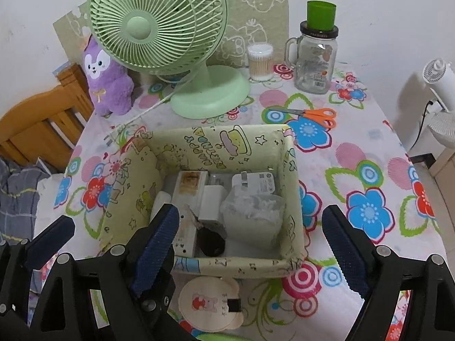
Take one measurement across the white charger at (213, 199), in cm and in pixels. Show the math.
Real size ≈ 4.7 cm
Edges: (209, 222), (216, 184)
Size in pixels = √((216 - 209)² + (222 - 184)²) = 39 px
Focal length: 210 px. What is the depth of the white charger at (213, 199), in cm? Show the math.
Distance from the camera = focal length × real size / size in pixels = 210 × 4.7 / 39 = 25.3 cm
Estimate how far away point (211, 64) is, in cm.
49.6
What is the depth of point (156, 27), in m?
0.208
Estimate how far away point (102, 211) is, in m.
0.286
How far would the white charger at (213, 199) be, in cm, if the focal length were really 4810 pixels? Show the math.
Distance from the camera = focal length × real size / size in pixels = 4810 × 4.7 / 39 = 579.7 cm
